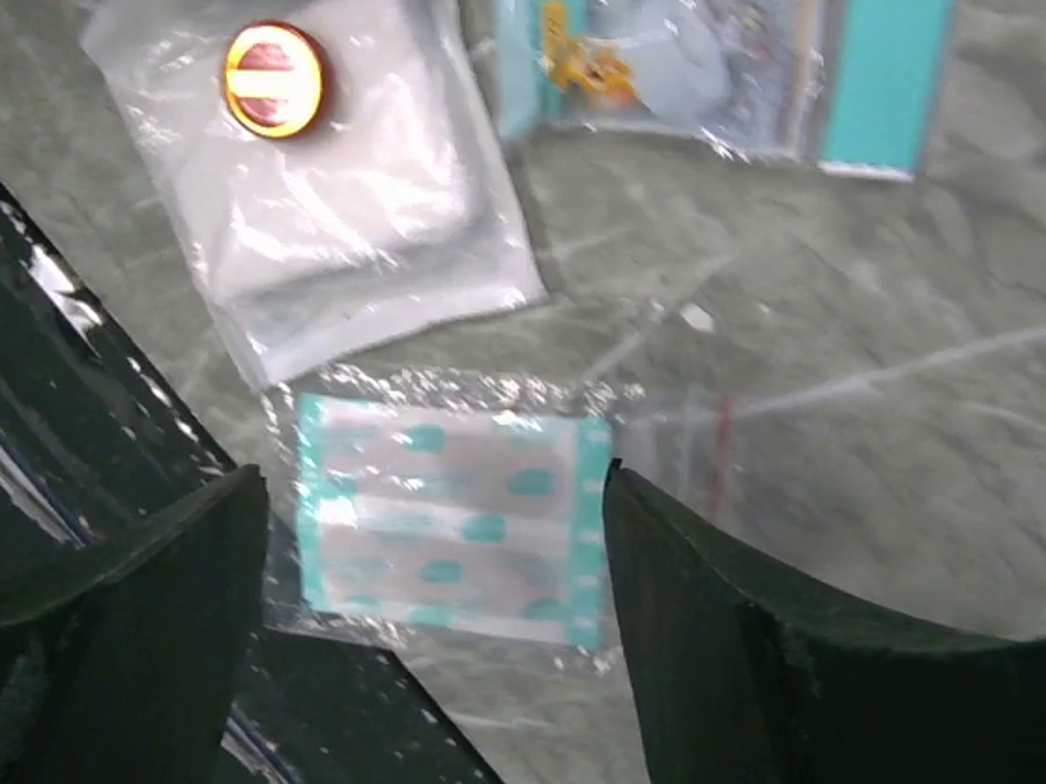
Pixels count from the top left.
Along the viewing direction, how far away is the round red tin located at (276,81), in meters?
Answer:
~0.168 meters
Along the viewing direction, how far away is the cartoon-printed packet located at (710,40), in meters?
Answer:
~0.149 meters
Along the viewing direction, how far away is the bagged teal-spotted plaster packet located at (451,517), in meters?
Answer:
~0.208 meters
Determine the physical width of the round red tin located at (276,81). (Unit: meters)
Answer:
~0.025 meters
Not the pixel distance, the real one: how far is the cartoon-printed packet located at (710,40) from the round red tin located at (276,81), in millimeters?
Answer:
~95 millimeters
